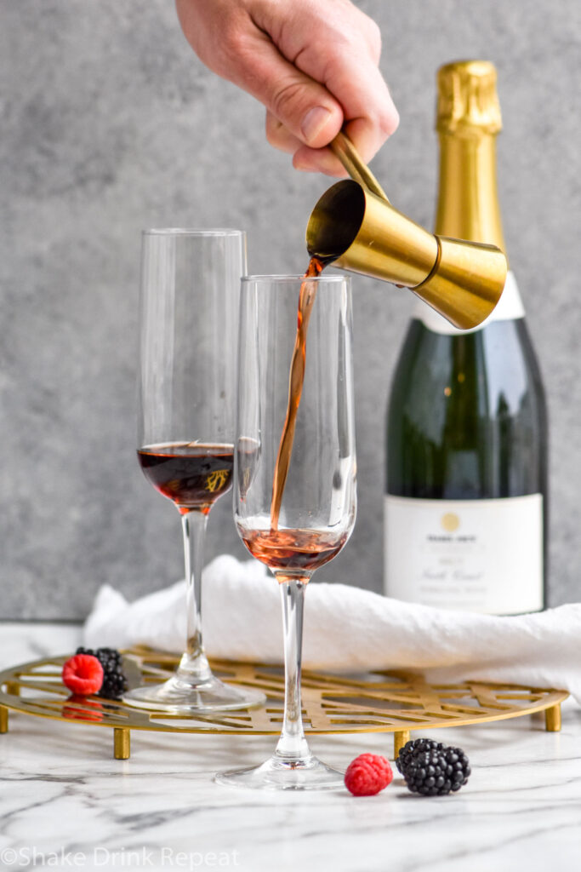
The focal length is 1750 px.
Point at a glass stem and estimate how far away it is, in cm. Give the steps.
Pixel: (293, 674)
Opposite edges: (291, 760), (293, 579)
Size in pixels = √((293 - 291)² + (760 - 579)²) = 181 px
Real size ≈ 7.4 cm
Distance = focal length · real size / size in pixels = 1750 · 7.4 / 181 = 71.5 cm
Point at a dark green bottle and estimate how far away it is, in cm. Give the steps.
Pixel: (468, 405)
Opposite edges: (468, 61), (468, 606)
Size in pixels = 606 - 61 = 545 px
Real size ≈ 32.4 cm
Distance = focal length · real size / size in pixels = 1750 · 32.4 / 545 = 104.0 cm
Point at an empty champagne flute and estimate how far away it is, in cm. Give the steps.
Pixel: (293, 471)
Opposite edges: (289, 788), (296, 279)
Size in pixels = √((296 - 289)² + (788 - 279)²) = 509 px
Real size ≈ 20.4 cm
Distance = focal length · real size / size in pixels = 1750 · 20.4 / 509 = 70.1 cm
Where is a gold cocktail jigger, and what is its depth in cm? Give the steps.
Pixel: (402, 247)
Opposite edges: (321, 197), (495, 304)
Size in pixels = √((495 - 321)² + (304 - 197)²) = 204 px
Real size ≈ 8.6 cm
Distance = focal length · real size / size in pixels = 1750 · 8.6 / 204 = 73.8 cm
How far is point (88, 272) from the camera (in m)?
1.122
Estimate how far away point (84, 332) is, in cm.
112.5
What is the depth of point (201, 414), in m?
0.837
